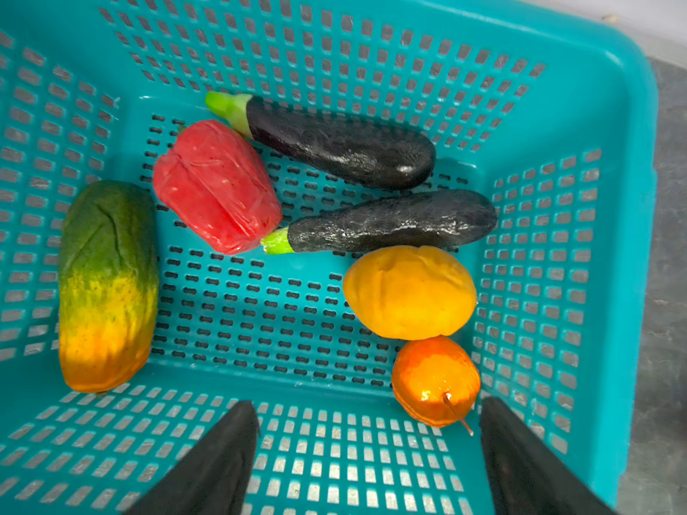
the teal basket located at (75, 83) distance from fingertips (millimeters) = 253
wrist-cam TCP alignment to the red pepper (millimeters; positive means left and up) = +87, +45
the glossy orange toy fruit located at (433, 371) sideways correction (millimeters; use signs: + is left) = -48
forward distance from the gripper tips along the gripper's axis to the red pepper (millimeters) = 111
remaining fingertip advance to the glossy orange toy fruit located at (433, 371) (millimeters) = 76
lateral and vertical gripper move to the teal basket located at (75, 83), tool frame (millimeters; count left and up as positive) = +180, +96
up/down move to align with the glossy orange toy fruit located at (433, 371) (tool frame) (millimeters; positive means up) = -62
